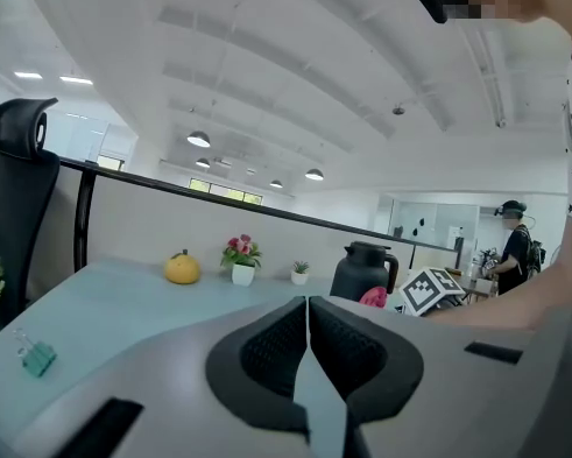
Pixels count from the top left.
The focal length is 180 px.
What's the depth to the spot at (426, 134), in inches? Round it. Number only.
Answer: 120
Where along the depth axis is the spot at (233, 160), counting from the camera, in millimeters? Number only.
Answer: 5604
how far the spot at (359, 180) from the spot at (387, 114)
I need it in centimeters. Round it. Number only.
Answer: 206
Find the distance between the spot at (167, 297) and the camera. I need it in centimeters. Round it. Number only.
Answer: 37
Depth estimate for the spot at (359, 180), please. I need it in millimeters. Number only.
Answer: 4796
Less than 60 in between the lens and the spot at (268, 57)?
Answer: no
